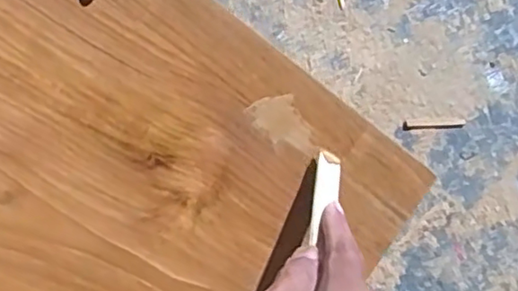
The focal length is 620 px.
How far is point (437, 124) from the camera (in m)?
0.56
